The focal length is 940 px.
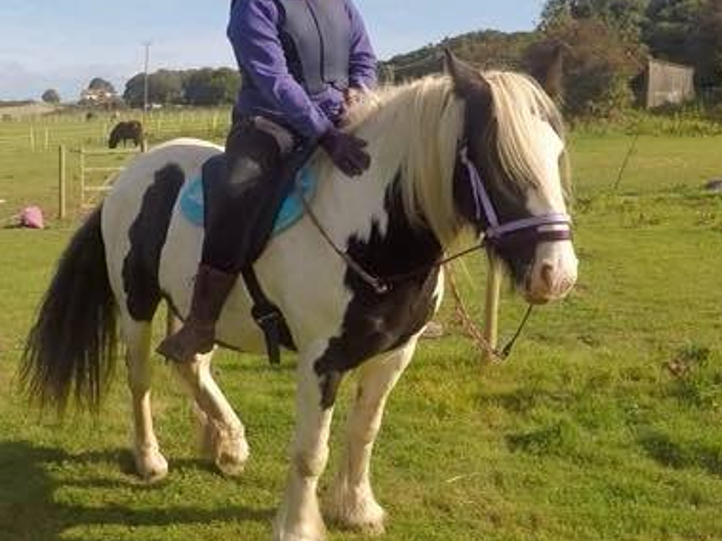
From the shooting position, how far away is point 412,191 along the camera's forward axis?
3454 mm

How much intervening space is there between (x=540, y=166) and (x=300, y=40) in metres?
1.20

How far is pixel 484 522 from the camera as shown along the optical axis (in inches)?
182

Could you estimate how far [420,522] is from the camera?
15.0ft

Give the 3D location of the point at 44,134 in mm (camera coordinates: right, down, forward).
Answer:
(-17002, -7302, 48564)

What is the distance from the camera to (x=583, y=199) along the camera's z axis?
17.3 metres

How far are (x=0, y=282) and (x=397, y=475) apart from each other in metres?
7.93

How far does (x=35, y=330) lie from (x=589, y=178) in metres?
17.8

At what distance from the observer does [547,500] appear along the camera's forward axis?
4891mm

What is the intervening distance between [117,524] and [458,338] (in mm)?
3823

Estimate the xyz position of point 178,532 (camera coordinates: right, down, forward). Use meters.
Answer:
(-0.86, 1.21, 4.42)

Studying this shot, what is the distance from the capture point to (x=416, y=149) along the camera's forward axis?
340 centimetres

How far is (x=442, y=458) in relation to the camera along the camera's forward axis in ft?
17.4

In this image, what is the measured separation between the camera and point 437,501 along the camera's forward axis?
15.8 ft

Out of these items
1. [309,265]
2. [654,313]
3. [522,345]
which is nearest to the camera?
[309,265]

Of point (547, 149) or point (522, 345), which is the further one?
point (522, 345)

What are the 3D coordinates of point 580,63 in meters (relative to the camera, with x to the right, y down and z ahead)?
(8.61, -8.28, 37.73)

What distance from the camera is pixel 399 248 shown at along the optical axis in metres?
3.60

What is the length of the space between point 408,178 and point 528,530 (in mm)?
1999

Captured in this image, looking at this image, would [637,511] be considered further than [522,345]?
No

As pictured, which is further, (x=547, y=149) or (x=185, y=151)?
(x=185, y=151)

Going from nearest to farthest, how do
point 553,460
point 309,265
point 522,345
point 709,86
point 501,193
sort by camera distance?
point 501,193, point 309,265, point 553,460, point 522,345, point 709,86

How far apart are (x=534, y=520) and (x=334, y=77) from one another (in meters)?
2.33
